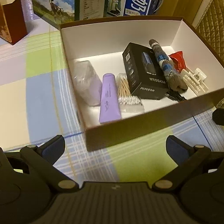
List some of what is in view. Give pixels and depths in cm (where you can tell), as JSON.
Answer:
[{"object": "purple tube", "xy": [109, 98], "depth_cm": 33.4}, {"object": "striped knit sock", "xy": [166, 69], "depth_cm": 34.3}, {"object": "checked bench", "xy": [9, 89], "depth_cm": 34.9}, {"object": "clear plastic pack", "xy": [86, 83]}, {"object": "white hair clip", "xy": [195, 79], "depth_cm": 36.9}, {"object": "black shaver box", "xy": [143, 74], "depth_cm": 33.5}]

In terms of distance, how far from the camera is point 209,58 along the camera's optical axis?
35.1 centimetres

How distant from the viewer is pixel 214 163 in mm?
81

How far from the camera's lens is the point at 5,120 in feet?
1.03

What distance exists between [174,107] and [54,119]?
0.770 feet

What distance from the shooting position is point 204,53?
0.36m

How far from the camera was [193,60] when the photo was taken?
41.1 centimetres

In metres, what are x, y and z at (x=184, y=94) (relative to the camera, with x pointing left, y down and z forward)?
(-0.187, -0.044, 0.398)

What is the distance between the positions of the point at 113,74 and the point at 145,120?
0.16 m

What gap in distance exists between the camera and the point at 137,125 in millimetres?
257

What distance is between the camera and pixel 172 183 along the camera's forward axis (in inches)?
2.48

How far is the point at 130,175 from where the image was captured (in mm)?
297

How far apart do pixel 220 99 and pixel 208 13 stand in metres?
0.59

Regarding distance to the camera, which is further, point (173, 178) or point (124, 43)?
point (124, 43)

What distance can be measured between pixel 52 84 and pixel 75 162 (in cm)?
18.9

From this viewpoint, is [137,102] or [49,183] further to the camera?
[137,102]

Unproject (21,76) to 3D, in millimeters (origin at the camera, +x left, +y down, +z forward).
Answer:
(232, -87, 371)

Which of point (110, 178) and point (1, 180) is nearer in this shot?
point (1, 180)
